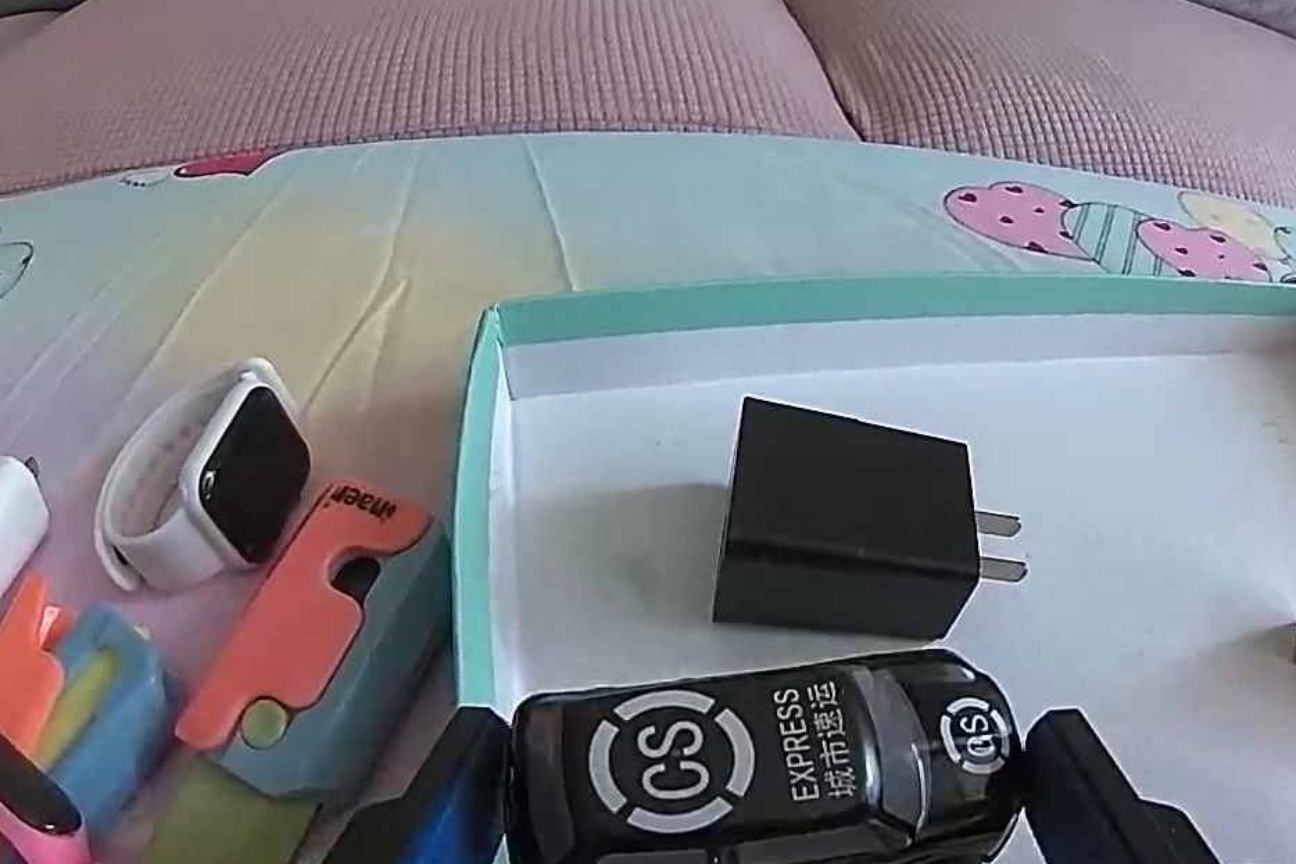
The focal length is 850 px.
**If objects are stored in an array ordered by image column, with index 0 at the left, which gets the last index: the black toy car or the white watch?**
the black toy car

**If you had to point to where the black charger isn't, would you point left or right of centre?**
left

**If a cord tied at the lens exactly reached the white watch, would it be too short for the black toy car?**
no

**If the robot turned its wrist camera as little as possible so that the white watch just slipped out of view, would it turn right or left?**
right

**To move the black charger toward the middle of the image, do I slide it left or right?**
left

